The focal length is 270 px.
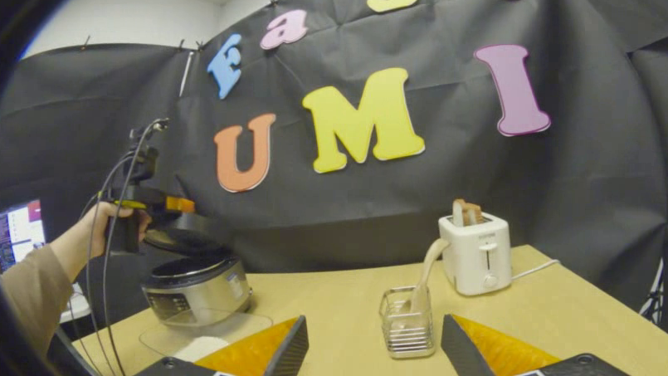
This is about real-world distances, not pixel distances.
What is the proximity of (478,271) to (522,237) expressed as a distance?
1.022 ft

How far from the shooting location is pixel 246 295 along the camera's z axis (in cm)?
59.3

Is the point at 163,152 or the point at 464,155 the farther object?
the point at 163,152

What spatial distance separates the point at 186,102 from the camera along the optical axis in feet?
3.831

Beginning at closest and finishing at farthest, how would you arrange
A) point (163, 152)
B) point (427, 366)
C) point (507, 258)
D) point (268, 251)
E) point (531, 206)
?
1. point (427, 366)
2. point (507, 258)
3. point (531, 206)
4. point (268, 251)
5. point (163, 152)

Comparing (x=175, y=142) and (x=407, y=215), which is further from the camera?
(x=175, y=142)

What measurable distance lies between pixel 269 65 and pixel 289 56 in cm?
9.9

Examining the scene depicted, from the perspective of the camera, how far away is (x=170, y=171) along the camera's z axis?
118.8 cm

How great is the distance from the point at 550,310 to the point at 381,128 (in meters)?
0.668

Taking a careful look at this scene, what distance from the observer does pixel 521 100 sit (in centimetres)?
57.4

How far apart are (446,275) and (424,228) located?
174mm

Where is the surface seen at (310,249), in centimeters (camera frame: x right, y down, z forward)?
(-7.8, 22.3, 86.9)

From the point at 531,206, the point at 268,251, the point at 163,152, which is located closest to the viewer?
the point at 531,206

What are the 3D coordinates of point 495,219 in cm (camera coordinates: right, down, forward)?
(33.1, 6.5, 48.9)

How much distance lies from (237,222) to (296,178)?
31.5cm

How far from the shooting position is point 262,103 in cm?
98.7

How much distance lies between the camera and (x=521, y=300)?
38.0cm

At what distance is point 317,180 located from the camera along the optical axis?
85.9cm

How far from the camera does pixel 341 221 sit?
81.5cm

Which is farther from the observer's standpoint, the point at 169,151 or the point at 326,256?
the point at 169,151

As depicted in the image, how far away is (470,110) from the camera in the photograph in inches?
25.45

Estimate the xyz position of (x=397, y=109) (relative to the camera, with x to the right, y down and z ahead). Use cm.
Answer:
(17.4, -26.2, 74.8)

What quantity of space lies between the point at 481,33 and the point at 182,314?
1116 millimetres
